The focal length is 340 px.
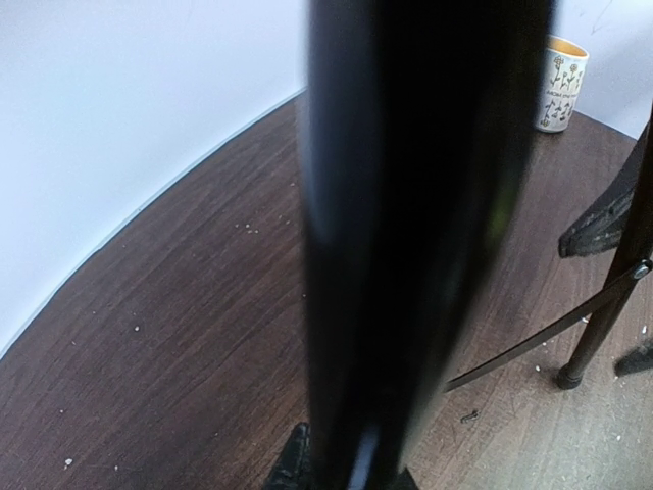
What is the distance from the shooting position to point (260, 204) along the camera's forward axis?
0.345m

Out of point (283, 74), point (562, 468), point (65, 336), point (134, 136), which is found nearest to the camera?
point (562, 468)

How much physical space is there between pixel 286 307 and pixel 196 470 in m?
0.143

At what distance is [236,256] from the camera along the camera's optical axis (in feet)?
1.001

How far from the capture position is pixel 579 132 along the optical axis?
393 mm

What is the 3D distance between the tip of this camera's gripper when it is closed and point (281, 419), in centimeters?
14.1

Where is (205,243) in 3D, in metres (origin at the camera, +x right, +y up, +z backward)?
(-0.127, 0.011, -0.320)

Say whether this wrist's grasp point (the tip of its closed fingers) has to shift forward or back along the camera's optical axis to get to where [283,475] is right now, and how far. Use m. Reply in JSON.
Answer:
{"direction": "back", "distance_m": 0.030}

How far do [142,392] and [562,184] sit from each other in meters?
0.466

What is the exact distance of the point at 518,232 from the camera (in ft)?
0.962

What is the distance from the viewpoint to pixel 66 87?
0.249 meters

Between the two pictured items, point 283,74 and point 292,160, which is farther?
point 283,74

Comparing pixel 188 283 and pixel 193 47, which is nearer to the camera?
pixel 188 283

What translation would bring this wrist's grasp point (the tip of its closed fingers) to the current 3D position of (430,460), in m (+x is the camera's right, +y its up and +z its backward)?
(0.060, -0.080, -0.096)

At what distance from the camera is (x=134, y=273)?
0.306 meters

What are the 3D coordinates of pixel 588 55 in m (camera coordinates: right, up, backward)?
(0.321, 0.253, -0.303)

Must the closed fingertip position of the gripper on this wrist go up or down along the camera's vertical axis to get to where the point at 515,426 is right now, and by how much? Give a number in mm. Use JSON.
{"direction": "down", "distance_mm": 64}

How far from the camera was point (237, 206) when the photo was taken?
0.347 metres

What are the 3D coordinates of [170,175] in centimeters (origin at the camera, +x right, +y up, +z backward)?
(-21.1, 10.3, -39.9)

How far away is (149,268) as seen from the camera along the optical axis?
0.307 meters

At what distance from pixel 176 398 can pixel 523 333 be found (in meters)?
0.272

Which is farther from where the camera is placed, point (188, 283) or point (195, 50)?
point (195, 50)

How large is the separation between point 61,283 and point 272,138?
1.040ft

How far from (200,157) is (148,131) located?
0.079 meters

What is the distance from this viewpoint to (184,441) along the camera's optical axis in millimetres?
207

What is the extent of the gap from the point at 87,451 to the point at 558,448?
14.09 inches

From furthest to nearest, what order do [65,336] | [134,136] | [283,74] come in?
[283,74] → [134,136] → [65,336]
